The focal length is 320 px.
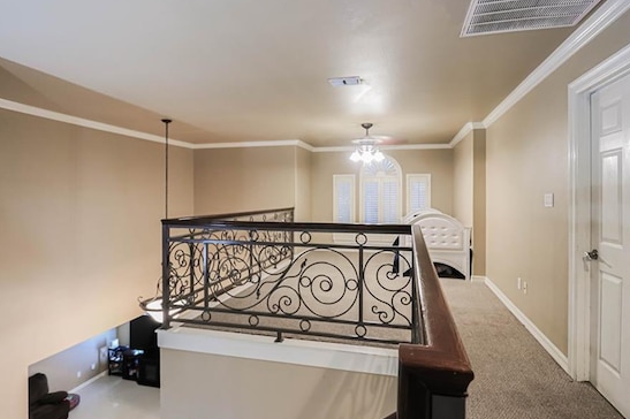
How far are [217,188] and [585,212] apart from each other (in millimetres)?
6589

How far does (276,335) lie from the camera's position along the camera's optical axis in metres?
2.78

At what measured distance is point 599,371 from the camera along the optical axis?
2.11m

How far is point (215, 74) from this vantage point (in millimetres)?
3090

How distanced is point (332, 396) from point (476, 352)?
1.29 m

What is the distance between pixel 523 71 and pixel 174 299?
3.94m

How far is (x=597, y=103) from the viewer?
213cm

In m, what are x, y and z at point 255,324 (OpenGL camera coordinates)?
(-0.57, -1.11, -3.17)

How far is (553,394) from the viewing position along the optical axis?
6.93ft

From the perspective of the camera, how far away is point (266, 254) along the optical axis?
19.8ft

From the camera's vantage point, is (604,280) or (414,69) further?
(414,69)

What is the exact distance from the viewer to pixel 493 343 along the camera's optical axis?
2.85m

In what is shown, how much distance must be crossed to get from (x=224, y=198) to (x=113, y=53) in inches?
186

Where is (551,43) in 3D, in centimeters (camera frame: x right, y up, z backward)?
(181, 128, -230)

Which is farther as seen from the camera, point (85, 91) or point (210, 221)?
point (85, 91)

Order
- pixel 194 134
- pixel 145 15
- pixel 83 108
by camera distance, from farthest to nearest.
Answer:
1. pixel 194 134
2. pixel 83 108
3. pixel 145 15

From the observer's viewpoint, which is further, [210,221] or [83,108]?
[83,108]

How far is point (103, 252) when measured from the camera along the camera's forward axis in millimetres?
5421

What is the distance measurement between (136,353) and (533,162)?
8.76 meters

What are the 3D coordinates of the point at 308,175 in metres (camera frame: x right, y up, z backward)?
(-0.14, 0.83, -7.64)

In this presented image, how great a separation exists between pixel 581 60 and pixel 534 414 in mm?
2451

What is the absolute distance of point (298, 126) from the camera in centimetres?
537

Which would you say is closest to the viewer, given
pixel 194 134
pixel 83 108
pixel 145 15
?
pixel 145 15
